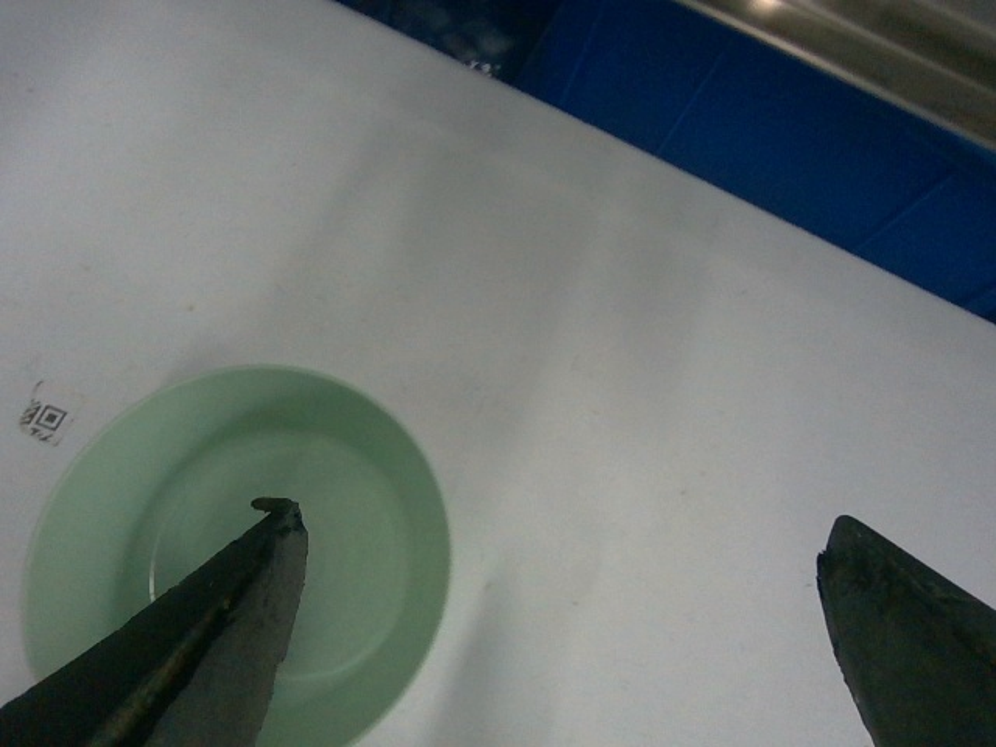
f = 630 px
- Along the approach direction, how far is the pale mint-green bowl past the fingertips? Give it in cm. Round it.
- 8 cm
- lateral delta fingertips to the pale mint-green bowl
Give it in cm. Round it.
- 13 cm left
